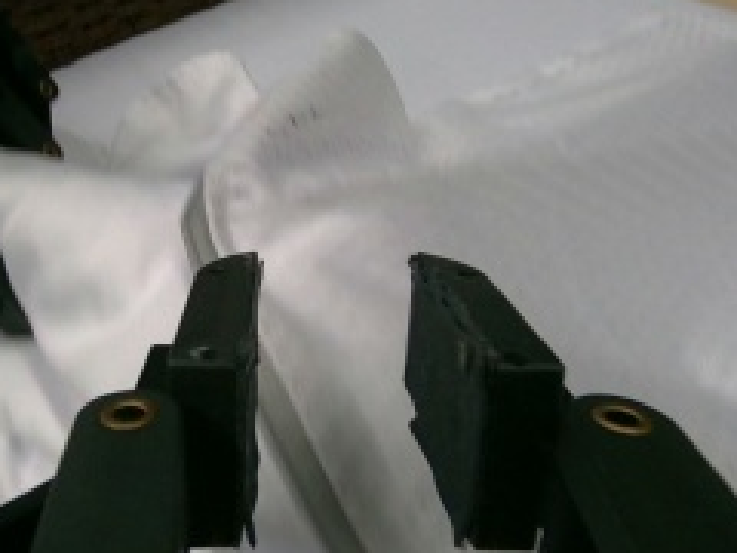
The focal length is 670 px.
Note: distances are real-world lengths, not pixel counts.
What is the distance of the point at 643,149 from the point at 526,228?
0.071 metres

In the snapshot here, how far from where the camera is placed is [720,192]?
0.916 feet

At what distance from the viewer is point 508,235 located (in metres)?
0.265

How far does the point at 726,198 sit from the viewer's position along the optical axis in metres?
0.277

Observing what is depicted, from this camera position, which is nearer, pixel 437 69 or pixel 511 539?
pixel 511 539

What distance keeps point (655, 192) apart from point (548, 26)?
0.442ft

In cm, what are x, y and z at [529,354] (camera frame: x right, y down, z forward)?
(1.7, 0.9, 7.7)

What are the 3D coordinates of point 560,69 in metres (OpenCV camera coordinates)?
(0.092, -0.101, 0.340)

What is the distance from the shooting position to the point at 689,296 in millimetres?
245

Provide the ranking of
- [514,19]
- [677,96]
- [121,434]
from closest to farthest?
[121,434]
[677,96]
[514,19]

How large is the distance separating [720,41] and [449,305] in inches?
12.85

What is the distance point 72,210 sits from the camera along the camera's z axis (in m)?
0.162

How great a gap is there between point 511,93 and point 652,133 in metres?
0.063

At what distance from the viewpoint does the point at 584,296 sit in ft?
0.808

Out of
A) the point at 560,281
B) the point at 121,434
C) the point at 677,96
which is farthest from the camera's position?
the point at 677,96

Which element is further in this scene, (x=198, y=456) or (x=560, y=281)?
(x=560, y=281)

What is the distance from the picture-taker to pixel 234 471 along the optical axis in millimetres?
72

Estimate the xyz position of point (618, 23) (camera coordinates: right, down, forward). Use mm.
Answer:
(129, -133, 367)

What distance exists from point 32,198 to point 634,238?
0.691ft

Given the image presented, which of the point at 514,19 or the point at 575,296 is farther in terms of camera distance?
the point at 514,19

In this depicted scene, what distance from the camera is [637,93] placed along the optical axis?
323 millimetres

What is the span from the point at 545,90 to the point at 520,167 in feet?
0.191

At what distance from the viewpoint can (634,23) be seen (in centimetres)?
36.6
